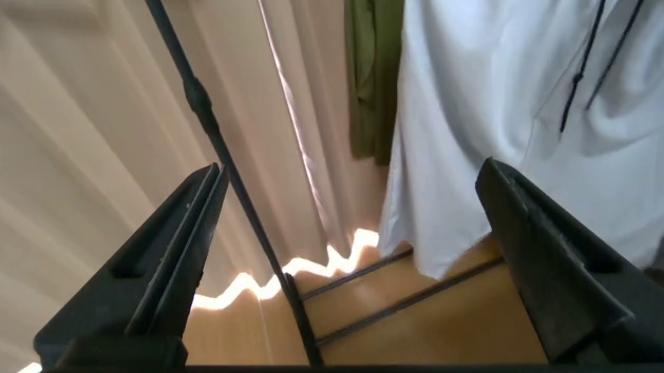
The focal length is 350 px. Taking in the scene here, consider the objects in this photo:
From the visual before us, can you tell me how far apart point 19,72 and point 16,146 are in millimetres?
173

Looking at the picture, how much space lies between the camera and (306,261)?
1.288 m

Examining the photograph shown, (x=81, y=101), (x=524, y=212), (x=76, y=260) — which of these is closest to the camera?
(x=524, y=212)

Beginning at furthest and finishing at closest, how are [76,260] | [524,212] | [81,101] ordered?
[76,260] > [81,101] > [524,212]

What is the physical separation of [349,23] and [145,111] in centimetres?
48.7

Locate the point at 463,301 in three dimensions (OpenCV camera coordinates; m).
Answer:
(0.436, 0.384, 1.139)

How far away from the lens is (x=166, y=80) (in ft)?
2.372

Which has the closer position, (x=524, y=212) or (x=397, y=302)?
(x=524, y=212)

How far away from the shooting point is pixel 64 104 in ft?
2.296

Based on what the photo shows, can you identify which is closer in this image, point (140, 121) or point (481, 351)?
point (140, 121)

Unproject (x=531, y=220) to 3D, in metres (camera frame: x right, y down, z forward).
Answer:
(0.077, 0.013, 0.134)

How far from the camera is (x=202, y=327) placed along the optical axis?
4.081 ft

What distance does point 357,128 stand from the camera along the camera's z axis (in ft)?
2.978

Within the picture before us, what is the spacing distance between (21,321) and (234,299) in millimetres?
643

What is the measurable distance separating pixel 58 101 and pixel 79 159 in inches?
5.65

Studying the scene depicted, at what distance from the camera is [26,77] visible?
652 mm

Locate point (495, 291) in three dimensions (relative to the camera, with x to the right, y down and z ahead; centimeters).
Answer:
(54.4, 35.1, 114.6)

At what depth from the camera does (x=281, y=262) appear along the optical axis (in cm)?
124.4

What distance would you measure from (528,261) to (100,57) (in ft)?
2.638

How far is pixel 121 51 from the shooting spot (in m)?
0.671

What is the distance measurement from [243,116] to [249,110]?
2.2cm

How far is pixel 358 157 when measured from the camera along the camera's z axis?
39.69 inches
